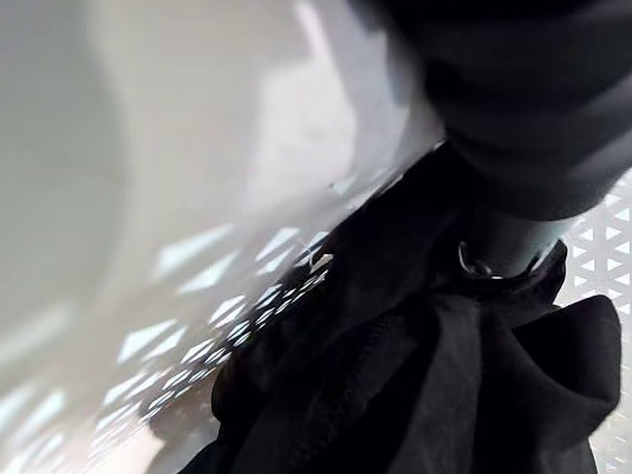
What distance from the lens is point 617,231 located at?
0.564 ft

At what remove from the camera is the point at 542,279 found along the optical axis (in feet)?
0.343

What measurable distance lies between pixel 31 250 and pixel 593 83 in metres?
0.068

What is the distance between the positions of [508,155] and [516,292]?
0.056 metres

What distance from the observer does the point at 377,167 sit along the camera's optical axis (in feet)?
0.206

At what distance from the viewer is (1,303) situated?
3.5 cm

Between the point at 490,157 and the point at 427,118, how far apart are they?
1.5cm

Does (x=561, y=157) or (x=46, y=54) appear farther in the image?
(x=561, y=157)

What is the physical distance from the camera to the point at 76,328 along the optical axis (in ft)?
0.151

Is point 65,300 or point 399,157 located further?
point 399,157

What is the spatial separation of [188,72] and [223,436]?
0.405 ft

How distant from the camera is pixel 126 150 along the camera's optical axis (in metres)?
0.033

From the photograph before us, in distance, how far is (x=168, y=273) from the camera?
50 mm

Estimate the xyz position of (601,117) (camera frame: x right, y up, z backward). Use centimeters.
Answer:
(4.4, 1.9, -5.3)

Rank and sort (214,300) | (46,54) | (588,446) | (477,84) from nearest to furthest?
1. (46,54)
2. (477,84)
3. (214,300)
4. (588,446)

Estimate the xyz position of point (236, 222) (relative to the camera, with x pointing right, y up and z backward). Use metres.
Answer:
(-0.011, 0.002, -0.049)

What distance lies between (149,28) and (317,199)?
34 mm

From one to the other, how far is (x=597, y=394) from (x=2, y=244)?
0.120m

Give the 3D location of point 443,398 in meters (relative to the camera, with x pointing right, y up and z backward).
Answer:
(0.026, -0.034, -0.073)

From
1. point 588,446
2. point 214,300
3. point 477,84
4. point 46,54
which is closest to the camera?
point 46,54

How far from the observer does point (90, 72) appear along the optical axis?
0.091 ft

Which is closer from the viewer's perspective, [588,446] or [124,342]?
[124,342]

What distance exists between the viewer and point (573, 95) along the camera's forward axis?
48mm
